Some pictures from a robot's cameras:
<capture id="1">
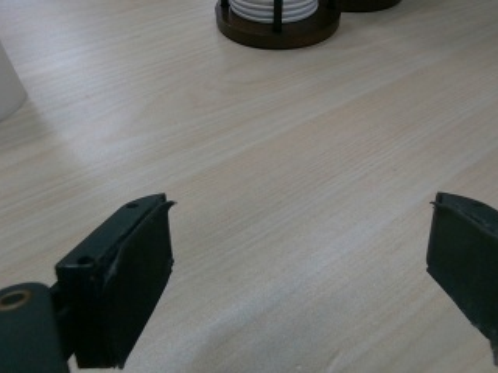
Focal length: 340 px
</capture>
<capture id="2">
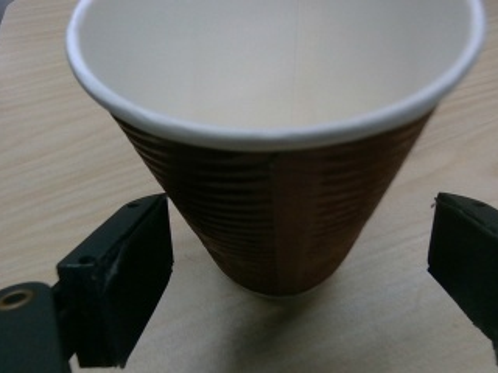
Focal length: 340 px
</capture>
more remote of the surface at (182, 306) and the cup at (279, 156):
The surface at (182, 306)
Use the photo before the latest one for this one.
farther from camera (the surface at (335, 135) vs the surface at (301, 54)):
The surface at (301, 54)
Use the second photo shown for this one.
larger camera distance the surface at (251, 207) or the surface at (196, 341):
The surface at (196, 341)
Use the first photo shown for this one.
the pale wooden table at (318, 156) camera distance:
7.2 inches
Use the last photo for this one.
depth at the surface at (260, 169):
2.5 inches
